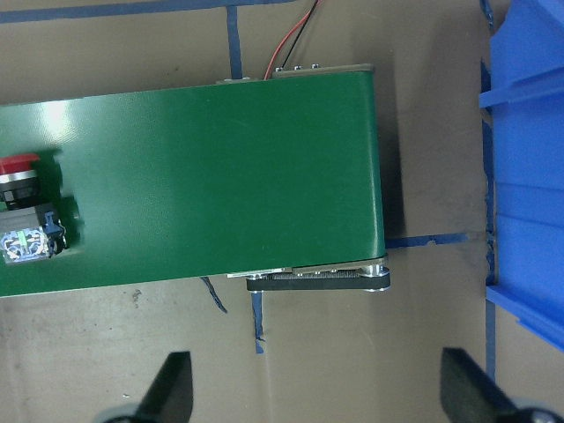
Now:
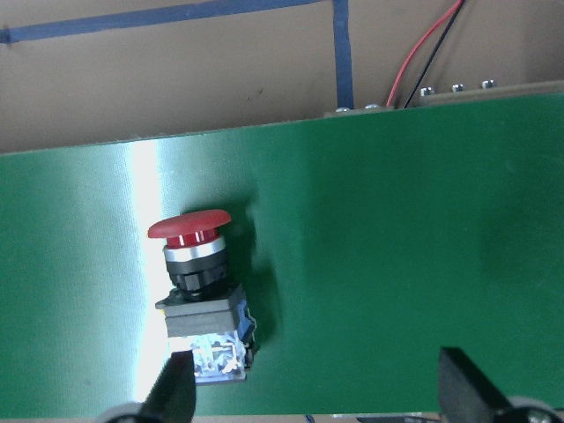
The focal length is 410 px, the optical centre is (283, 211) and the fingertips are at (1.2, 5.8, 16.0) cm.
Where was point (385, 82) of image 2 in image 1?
[263, 64]
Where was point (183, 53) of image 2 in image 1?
[117, 39]
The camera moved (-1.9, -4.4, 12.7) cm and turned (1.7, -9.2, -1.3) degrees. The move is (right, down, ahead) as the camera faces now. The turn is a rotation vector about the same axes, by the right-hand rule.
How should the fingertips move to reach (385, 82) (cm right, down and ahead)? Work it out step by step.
In image 1: (263, 64)
Lens distortion: small
With the camera's turn undone = (263, 64) rotated by (-1.7, 9.2, 1.3) degrees = (332, 77)
Disparity in x = 332 - 385 = -53 px
Pixels from centre = 332 - 283 = 49 px
Depth = (focal length × move right - pixels from centre × move ahead) / disparity = (410 × (-1.9) - 49 × 12.7) / (-53) = (-779 - 622.3) / (-53) = -1401.3 / (-53) = 26.4 cm
Right of the camera = (x - centre x) × depth / focal length = (385 - 283) × 26.4 / 410 = 6.6 cm
Down from the camera = (y - centre y) × depth / focal length = (82 - 211) × 26.4 / 410 = -8.3 cm
From the fingertips = (right, down, depth) - fingertips = (6.6, -8.3, 26.4) - (1.2, 5.8, 16.0) = (5.4, -14.1, 10.4) cm
Would closing now pinch that exact spot? no
